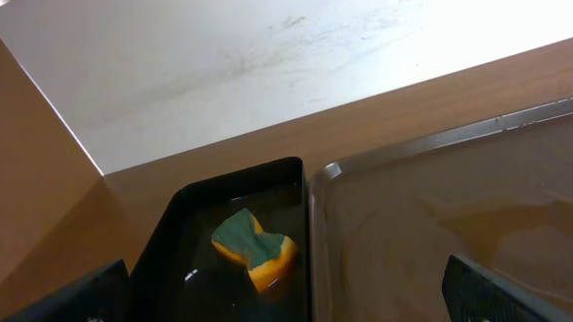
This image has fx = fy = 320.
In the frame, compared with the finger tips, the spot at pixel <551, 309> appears lower.
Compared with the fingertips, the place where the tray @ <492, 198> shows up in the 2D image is higher.
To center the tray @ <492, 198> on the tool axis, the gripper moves 19 cm right and 9 cm down.
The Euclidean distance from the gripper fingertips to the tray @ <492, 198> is 28 cm.
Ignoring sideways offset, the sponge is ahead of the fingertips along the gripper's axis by 17 cm.
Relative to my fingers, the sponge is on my left.
